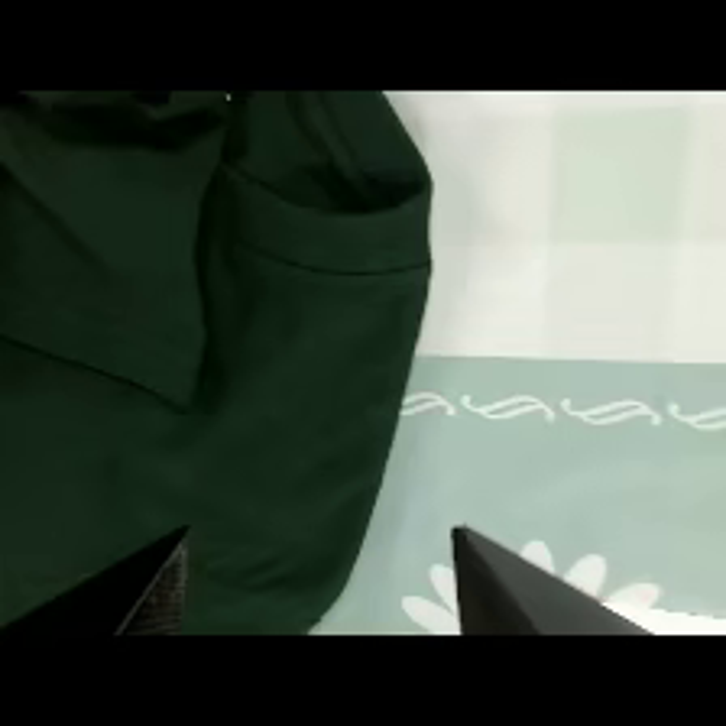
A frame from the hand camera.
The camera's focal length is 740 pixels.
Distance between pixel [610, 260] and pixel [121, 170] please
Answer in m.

0.178

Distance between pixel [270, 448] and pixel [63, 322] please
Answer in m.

0.100

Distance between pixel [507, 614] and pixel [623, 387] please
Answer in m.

0.142

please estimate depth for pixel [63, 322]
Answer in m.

0.305

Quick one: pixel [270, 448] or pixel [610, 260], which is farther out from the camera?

pixel [270, 448]

